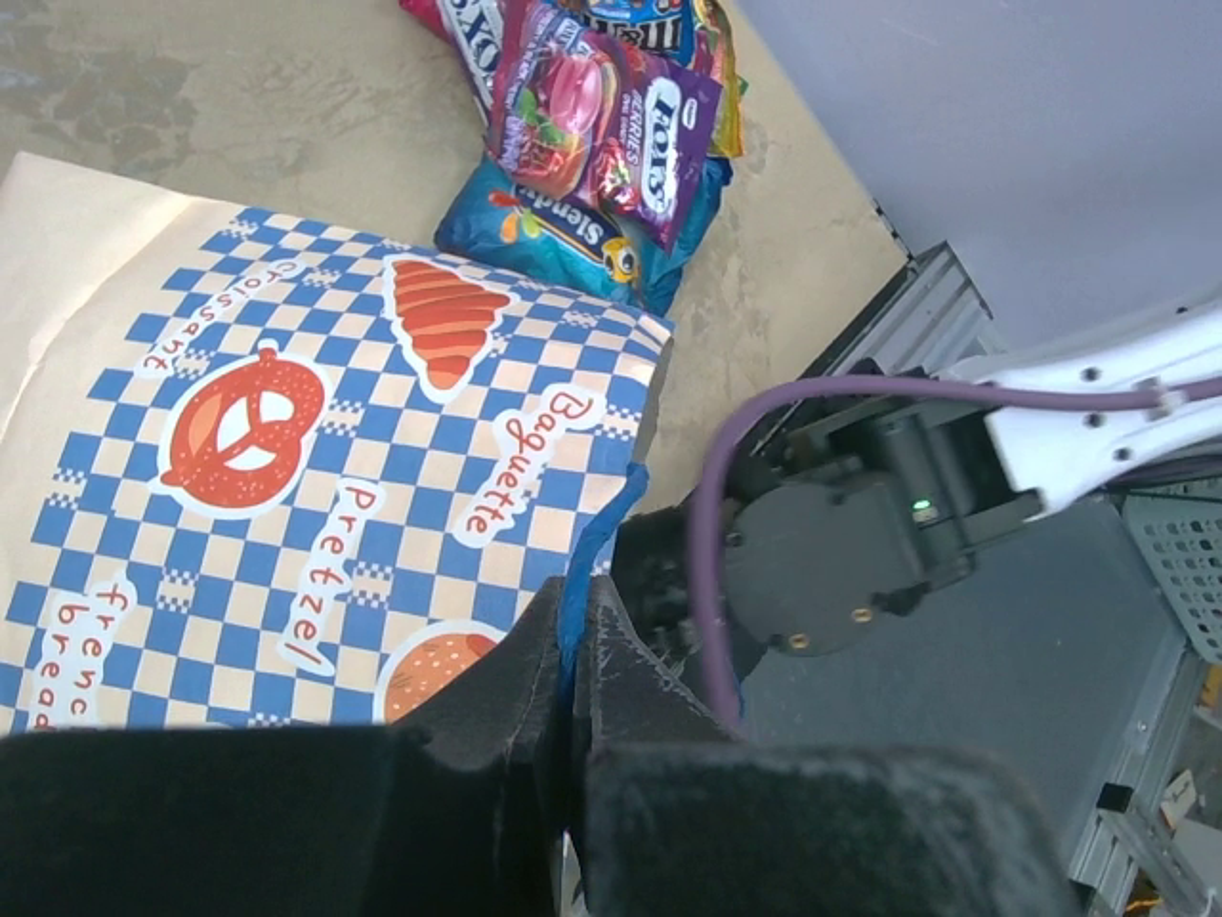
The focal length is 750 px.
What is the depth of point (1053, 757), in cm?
71.9
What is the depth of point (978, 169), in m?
0.715
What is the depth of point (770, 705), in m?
0.573
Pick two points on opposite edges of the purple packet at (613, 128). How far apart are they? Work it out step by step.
Real size ≈ 15.9 cm
Edge pixels: (497, 75), (702, 169)
Size in pixels = √((702 − 497)² + (169 − 75)²) = 226 px
